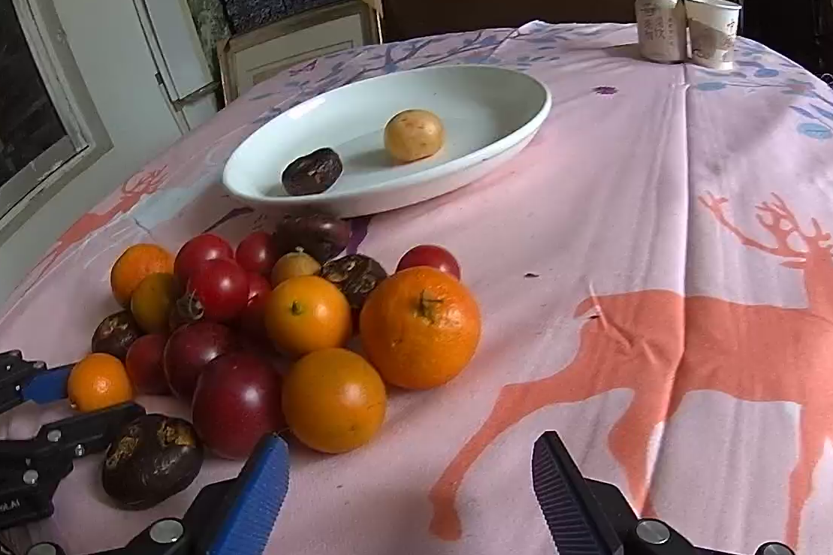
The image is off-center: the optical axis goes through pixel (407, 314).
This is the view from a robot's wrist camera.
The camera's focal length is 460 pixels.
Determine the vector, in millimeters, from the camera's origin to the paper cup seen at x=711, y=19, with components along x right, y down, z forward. (341, -347, 360)
